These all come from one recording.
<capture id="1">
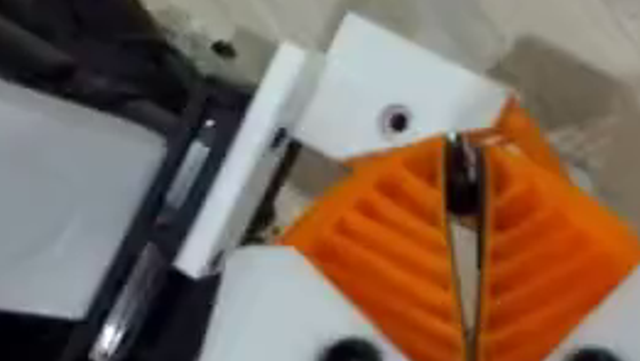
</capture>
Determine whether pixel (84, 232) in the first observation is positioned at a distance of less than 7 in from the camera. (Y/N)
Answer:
N
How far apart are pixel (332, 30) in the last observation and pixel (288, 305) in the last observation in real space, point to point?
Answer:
12.1 in or so.
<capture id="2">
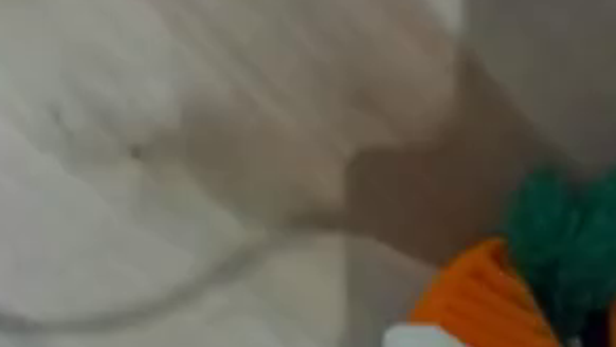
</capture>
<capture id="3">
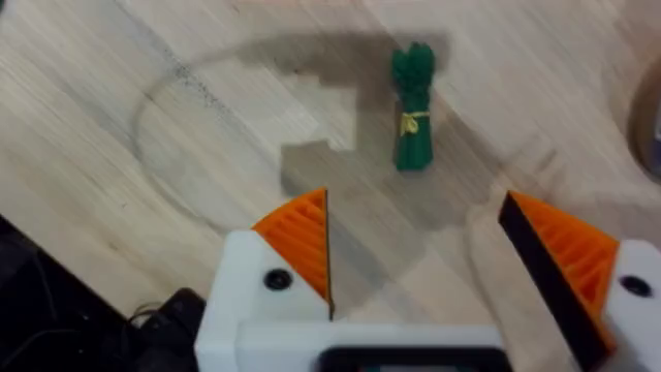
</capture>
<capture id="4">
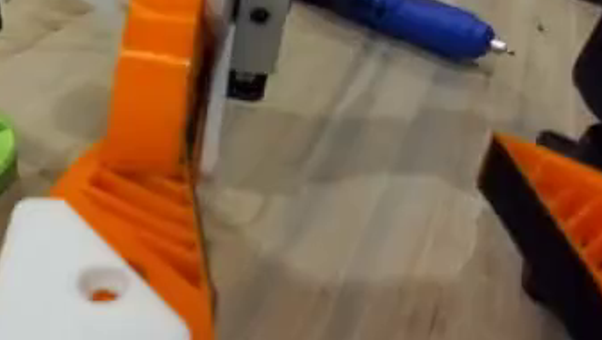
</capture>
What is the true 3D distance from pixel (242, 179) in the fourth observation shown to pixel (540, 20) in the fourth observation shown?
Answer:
20.3 in
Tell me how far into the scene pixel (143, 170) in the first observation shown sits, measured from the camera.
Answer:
10.3 in or so.
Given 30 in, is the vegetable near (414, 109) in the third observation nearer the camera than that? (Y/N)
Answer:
Y
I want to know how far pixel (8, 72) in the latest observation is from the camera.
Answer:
Its depth is about 17.4 in.
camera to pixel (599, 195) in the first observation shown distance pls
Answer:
Around 15.6 in.
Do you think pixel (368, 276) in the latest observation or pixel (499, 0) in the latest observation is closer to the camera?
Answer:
The nearer one is pixel (368, 276) in the latest observation.
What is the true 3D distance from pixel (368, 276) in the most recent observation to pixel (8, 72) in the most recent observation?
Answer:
Around 11.2 in.
